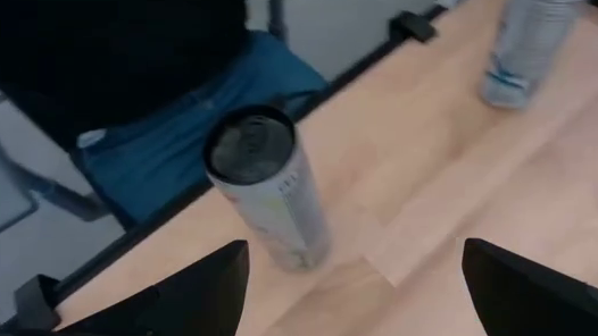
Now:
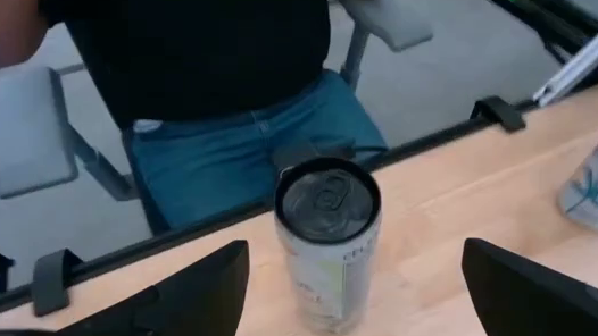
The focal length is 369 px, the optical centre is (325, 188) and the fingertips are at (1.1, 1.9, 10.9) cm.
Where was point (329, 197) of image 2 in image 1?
[253, 141]
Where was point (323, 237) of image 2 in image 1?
[257, 178]
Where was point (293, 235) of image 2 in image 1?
[228, 184]
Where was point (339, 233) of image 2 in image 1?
[269, 169]
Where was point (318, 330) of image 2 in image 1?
[294, 269]
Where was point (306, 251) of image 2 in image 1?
[243, 194]
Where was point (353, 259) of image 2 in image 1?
[289, 188]
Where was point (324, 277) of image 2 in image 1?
[273, 214]
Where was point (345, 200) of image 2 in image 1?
[266, 139]
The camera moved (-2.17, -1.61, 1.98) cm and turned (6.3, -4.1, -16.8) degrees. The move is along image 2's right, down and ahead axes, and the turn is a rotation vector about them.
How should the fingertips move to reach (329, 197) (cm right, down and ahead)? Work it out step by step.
Match in image 1: (253, 141)
Lens distortion: small
Corrected for the turn = (253, 141) rotated by (-6.3, 4.1, 16.8) degrees = (291, 167)
Parallax in x = 291 - 329 = -38 px
Pixels from centre = 291 - 325 = -34 px
Depth = (focal length × move right - pixels from centre × move ahead) / parallax = (369 × (-2.17) - (-34) × 1.98) / (-38) = (-800.73 - (-67.32)) / (-38) = -733.41 / (-38) = 19.3 cm
Right of the camera = (x - centre x) × depth / focal length = (329 - 325) × 19.3 / 369 = 0.2 cm
Down from the camera = (y - centre y) × depth / focal length = (197 - 188) × 19.3 / 369 = 0.5 cm
Offset = (right, down, depth) - fingertips = (0.2, 0.5, 19.3) - (1.1, 1.9, 10.9) = (-0.9, -1.4, 8.4) cm
Between the fingers? no
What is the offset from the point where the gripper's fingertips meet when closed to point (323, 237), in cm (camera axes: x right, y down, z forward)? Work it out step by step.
Match in image 1: (257, 178)
Lens distortion: small
Corrected for the turn = (257, 178) rotated by (-6.3, 4.1, 16.8) degrees = (283, 203)
Parallax in x = 283 - 323 = -40 px
Pixels from centre = 283 - 325 = -42 px
Depth = (focal length × move right - pixels from centre × move ahead) / parallax = (369 × (-2.17) - (-42) × 1.98) / (-40) = (-800.73 - (-83.16)) / (-40) = -717.57 / (-40) = 17.9 cm
Right of the camera = (x - centre x) × depth / focal length = (323 - 325) × 17.9 / 369 = -0.1 cm
Down from the camera = (y - centre y) × depth / focal length = (237 - 188) × 17.9 / 369 = 2.4 cm
Offset = (right, down, depth) - fingertips = (-0.1, 2.4, 17.9) - (1.1, 1.9, 10.9) = (-1.2, 0.5, 7.0) cm
Between the fingers? no
